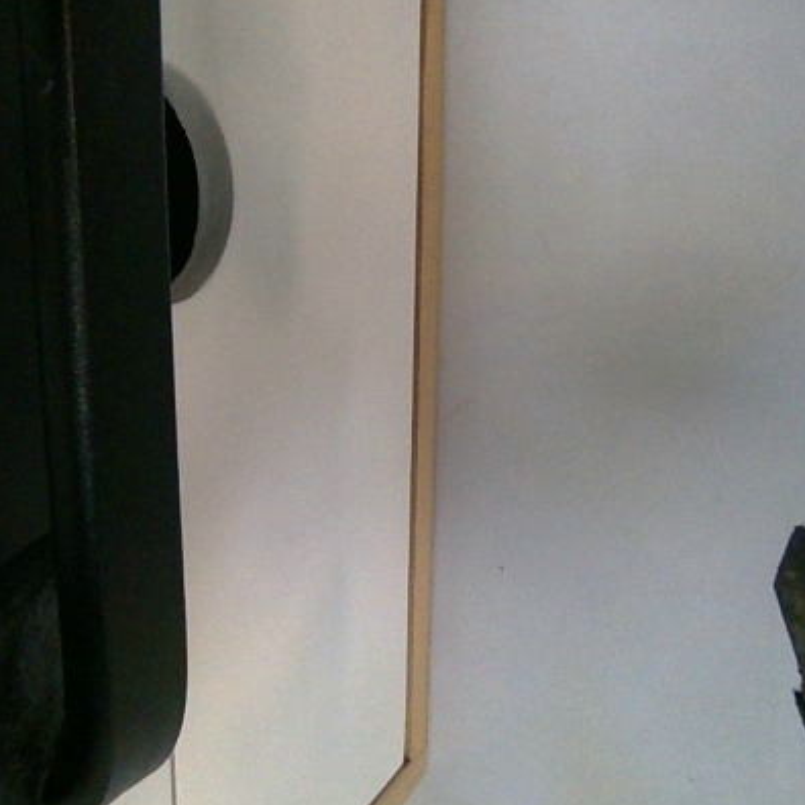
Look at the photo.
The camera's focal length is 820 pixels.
**How far must I translate sideways so my jaws align with the notch located at x=200, y=190? [inches] Return JSON. Use signs: + is left.**
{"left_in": 1.5}

**After going 3.9 inches forward, am I still short of the notch located at x=200, y=190? Return JSON.**
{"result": false}

